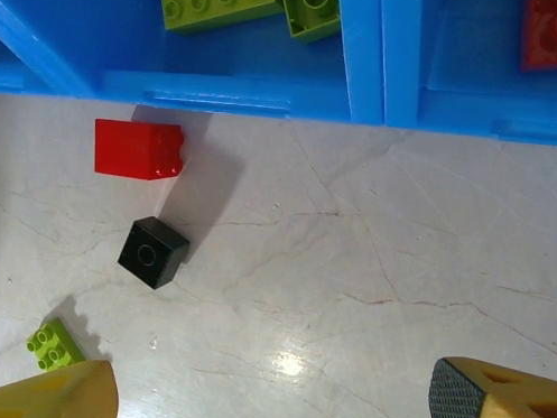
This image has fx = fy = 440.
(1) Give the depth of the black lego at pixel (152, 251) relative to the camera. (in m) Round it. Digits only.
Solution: 0.26
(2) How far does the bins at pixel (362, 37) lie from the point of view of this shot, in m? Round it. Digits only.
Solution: 0.13
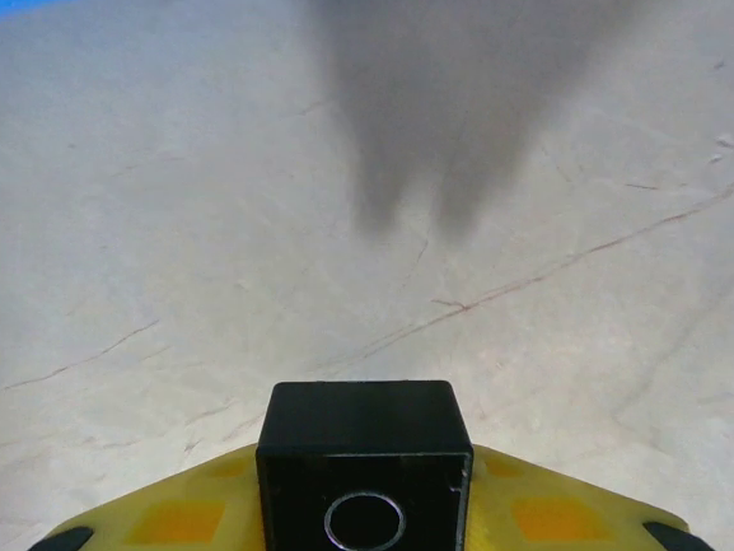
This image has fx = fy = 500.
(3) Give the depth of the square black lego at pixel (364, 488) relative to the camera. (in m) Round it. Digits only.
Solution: 0.07
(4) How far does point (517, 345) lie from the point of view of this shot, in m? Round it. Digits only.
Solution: 0.12
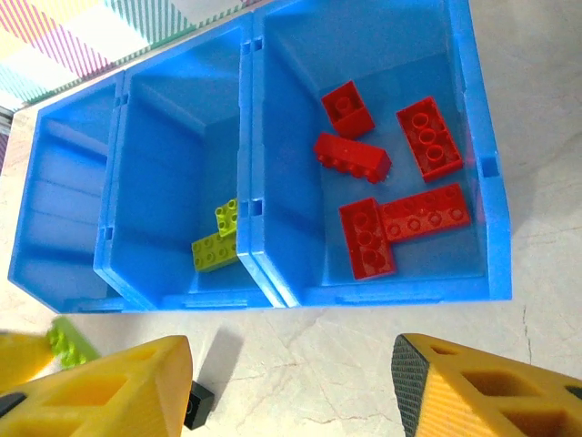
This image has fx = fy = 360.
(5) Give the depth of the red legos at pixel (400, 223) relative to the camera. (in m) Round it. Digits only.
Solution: 0.29
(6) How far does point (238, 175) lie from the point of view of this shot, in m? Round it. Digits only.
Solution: 0.26
